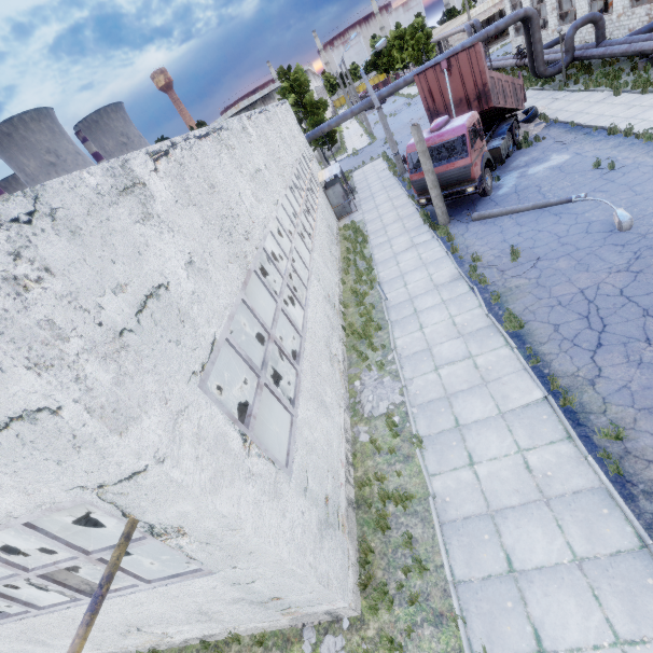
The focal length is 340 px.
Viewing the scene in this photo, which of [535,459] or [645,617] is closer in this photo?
[645,617]

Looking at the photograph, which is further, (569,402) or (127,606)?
(569,402)

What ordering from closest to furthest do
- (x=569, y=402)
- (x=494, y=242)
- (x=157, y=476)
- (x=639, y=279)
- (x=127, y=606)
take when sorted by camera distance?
(x=157, y=476) → (x=127, y=606) → (x=569, y=402) → (x=639, y=279) → (x=494, y=242)

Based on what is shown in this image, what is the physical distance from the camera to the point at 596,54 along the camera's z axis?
21.4 meters

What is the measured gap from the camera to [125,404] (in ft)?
11.9

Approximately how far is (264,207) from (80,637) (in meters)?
9.51

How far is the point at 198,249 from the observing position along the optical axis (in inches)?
239

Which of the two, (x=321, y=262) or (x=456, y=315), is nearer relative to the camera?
(x=456, y=315)

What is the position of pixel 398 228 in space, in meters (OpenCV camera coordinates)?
(3.89, -5.28, 18.45)

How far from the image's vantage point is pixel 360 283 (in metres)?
15.6

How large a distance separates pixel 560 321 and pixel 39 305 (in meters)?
10.6

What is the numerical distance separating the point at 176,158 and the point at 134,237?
2721 mm

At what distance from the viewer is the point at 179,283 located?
205 inches

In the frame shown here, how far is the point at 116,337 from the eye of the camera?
12.6ft

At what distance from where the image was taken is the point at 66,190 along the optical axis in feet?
13.0

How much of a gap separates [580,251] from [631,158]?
6.12 meters

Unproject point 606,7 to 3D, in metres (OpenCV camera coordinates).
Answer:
(24.53, -28.03, 29.36)

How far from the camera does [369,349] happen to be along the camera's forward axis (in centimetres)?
1200

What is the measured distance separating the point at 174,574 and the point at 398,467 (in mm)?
4926

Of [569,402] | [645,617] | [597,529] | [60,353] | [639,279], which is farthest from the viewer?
[639,279]

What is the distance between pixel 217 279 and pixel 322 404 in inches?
160

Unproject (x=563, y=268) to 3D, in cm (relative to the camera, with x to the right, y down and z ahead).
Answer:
(728, -178, 1043)

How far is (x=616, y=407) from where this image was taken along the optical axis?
6.86m
